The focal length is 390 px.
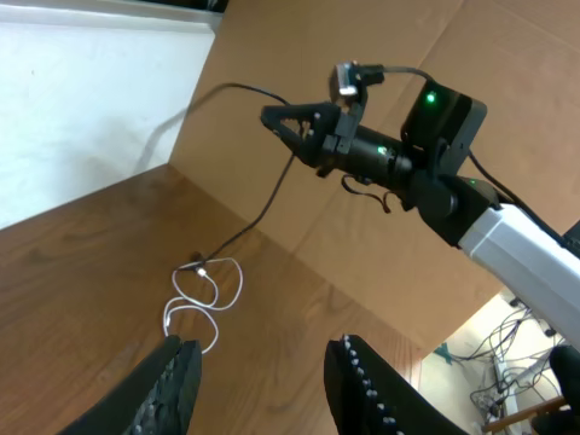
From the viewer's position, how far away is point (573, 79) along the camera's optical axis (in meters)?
0.696

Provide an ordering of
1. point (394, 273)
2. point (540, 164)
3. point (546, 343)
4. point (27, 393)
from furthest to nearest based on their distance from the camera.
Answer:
point (546, 343)
point (394, 273)
point (540, 164)
point (27, 393)

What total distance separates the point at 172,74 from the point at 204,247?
373mm

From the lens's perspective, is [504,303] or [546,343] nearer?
[546,343]

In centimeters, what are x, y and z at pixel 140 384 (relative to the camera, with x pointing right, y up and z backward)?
(-2.6, -2.9, -6.6)

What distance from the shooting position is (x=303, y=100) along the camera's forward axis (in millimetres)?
851

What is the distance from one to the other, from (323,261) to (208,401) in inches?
18.52

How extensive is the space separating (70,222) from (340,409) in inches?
29.90

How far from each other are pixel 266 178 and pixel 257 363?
0.433m

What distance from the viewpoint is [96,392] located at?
52.1 cm

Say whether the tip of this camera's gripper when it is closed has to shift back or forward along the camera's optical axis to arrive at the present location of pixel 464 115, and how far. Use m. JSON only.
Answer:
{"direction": "forward", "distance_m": 0.309}

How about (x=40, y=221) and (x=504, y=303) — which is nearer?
(x=40, y=221)

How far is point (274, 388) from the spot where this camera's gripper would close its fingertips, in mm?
635

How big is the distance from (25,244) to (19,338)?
18.1 centimetres

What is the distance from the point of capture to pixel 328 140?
415mm

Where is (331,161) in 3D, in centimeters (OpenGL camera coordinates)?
(4.5, 6.2, -43.5)

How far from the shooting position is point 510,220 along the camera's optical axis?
0.370 m

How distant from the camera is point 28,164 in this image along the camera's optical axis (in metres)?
0.602

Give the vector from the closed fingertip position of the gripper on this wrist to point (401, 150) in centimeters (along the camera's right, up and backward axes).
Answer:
(13.0, 10.8, -34.9)

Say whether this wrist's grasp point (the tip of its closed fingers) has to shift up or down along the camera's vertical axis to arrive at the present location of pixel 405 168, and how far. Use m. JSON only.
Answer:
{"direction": "up", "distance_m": 0.088}

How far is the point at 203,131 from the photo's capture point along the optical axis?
0.956 meters

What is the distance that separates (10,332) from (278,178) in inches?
23.90

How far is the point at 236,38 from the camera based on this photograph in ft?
2.778

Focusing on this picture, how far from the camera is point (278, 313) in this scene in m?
0.817

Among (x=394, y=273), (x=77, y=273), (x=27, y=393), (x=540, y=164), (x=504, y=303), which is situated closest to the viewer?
(x=27, y=393)

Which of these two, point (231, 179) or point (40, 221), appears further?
point (231, 179)

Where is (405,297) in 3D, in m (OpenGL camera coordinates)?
(0.269, -0.189, -0.942)
